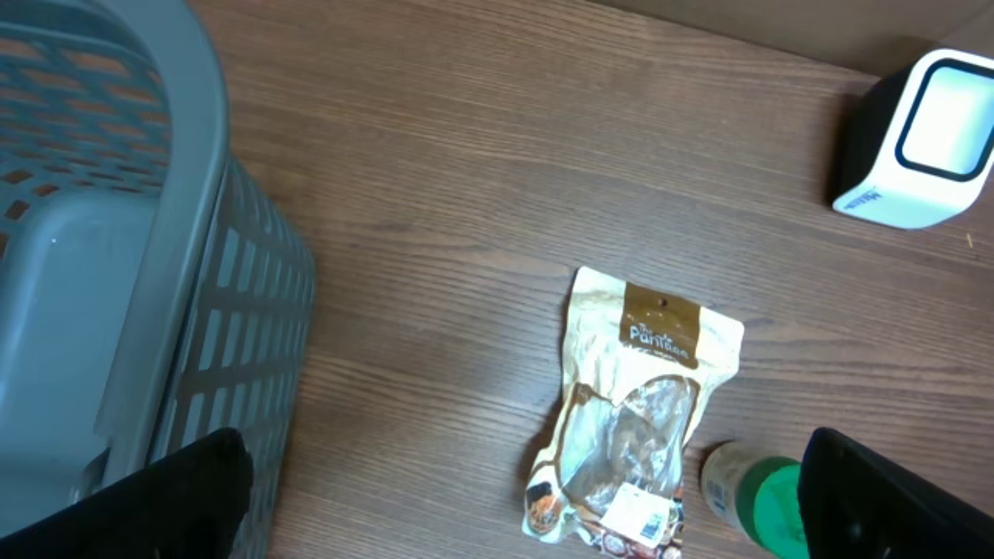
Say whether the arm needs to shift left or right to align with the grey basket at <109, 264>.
left
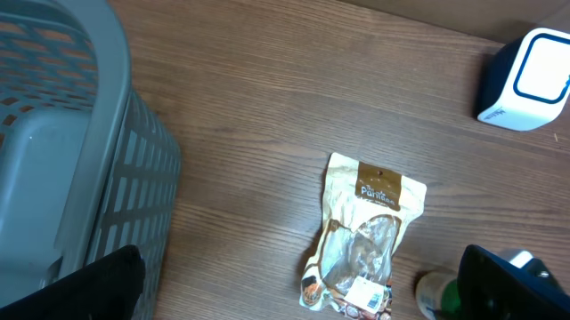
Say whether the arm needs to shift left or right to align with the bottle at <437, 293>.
right
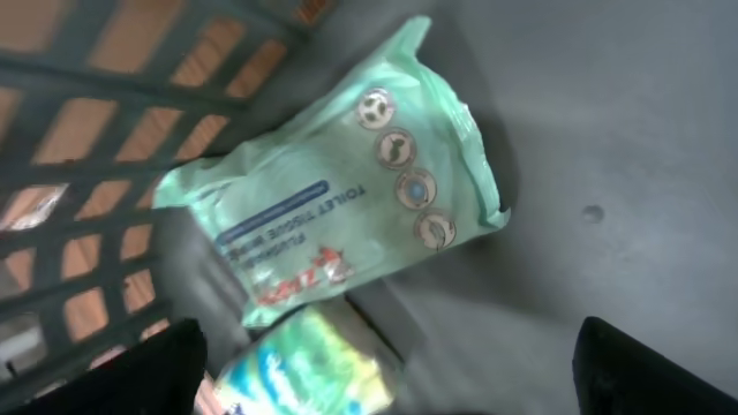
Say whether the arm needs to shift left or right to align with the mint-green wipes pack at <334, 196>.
left
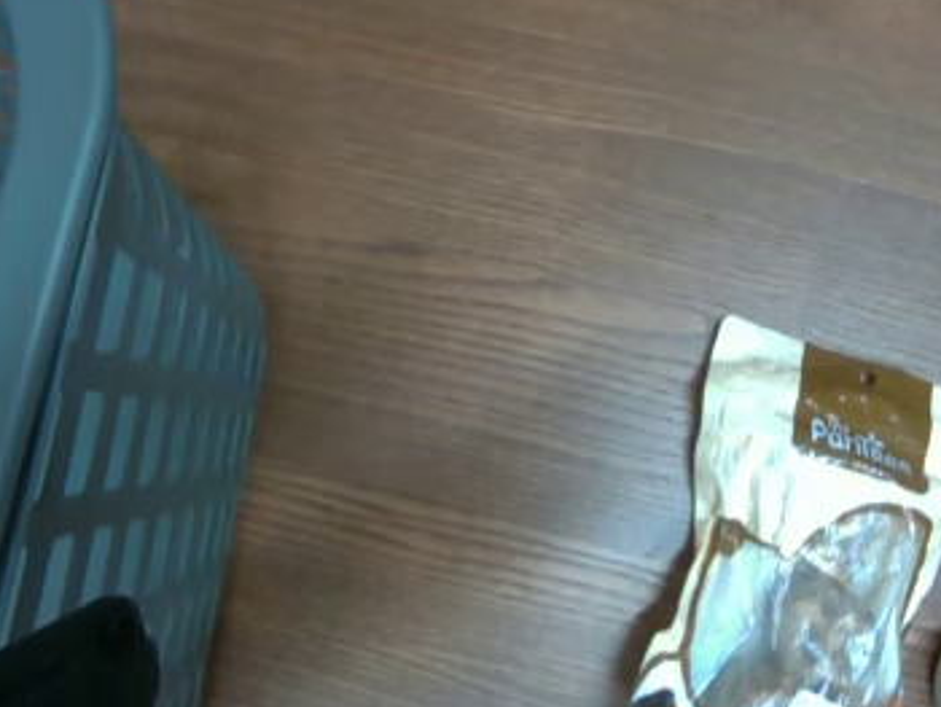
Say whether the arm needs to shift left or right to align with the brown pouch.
right
